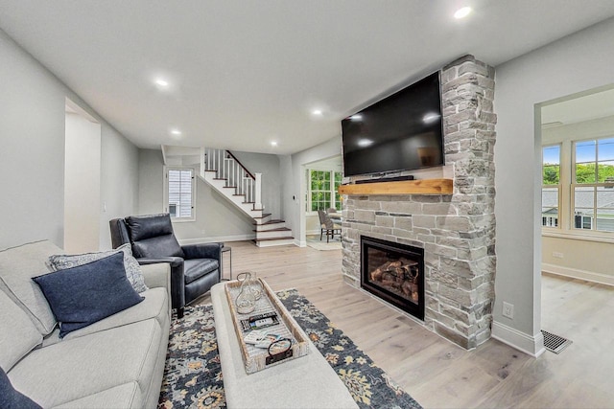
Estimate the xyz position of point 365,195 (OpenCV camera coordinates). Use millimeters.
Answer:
(774, -115, 3297)

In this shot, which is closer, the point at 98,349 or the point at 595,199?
the point at 98,349

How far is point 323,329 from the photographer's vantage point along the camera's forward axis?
7.72 ft

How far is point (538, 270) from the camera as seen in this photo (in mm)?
2020

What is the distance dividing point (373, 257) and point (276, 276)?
1608 mm

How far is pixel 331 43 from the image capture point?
6.18 feet

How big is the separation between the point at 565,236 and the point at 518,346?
2.88 metres

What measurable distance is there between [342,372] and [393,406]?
39cm

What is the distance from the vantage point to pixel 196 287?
2805mm

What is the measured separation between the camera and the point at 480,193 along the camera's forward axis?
2.10 metres

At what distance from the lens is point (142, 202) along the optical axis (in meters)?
6.18

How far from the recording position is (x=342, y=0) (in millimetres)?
1455

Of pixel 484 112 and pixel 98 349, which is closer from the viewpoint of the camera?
pixel 98 349

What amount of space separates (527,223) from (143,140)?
240 inches

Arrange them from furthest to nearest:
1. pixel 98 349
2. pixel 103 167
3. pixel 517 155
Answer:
pixel 103 167 > pixel 517 155 > pixel 98 349

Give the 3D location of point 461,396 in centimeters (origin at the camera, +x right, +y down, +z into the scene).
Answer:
(98, 122, 157)

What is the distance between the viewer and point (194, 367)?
1.84 m

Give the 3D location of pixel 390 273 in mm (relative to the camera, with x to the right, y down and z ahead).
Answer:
(998, 822, 2939)

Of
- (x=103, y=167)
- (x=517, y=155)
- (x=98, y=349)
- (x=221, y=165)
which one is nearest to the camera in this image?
(x=98, y=349)

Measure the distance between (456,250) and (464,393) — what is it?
1022 mm

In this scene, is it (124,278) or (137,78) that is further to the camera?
(137,78)

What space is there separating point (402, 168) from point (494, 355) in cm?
178

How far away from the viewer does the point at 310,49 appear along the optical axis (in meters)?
1.96
